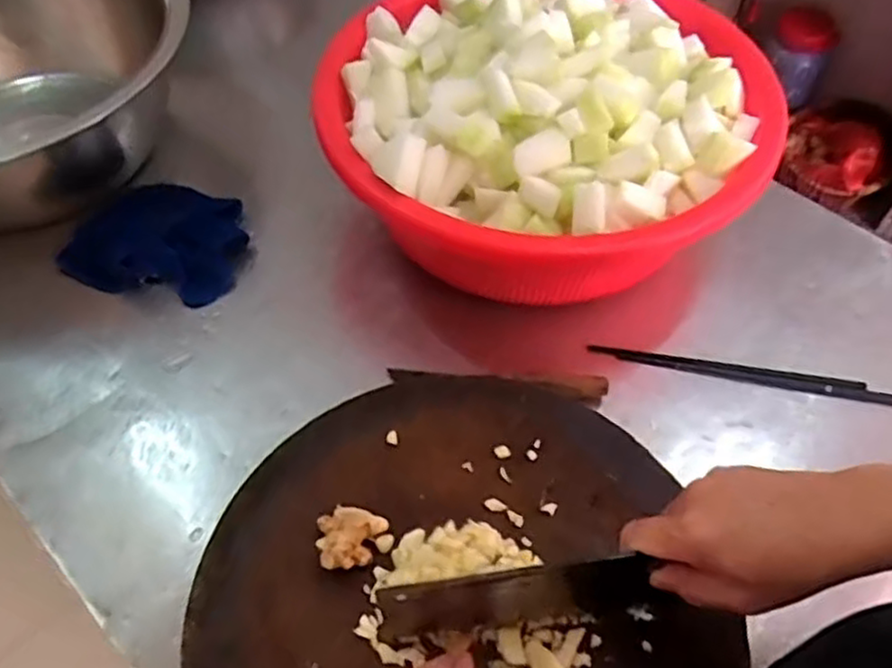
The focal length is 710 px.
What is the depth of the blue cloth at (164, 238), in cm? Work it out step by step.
Edges: (77, 228), (245, 257)
True size ~ 17.8 cm
Size in the image = sqrt((245 - 77)**2 + (257 - 228)**2) = 170 px
Distance from the camera = focal length * true size / size in the image = 710 * 17.8 / 170 = 74.3 cm
